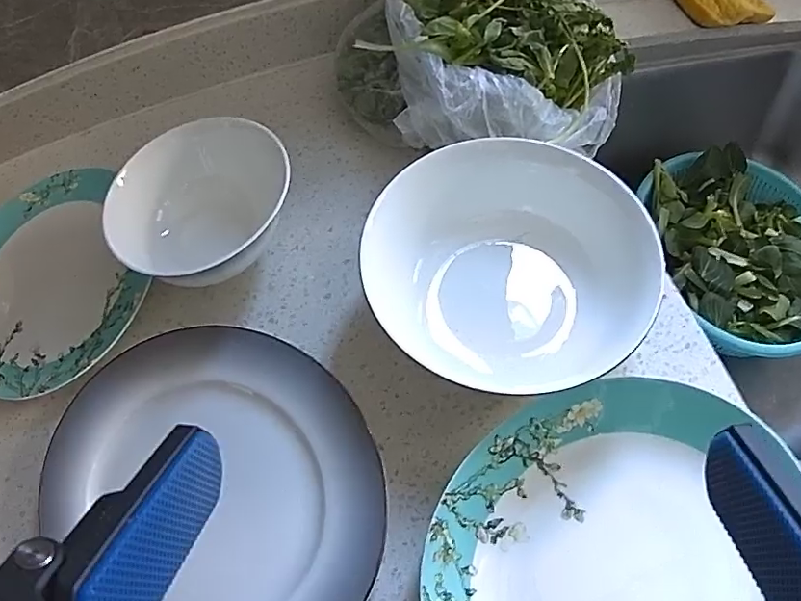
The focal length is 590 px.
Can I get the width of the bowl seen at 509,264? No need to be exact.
155 millimetres
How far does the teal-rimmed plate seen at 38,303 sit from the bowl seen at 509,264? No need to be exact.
326 millimetres
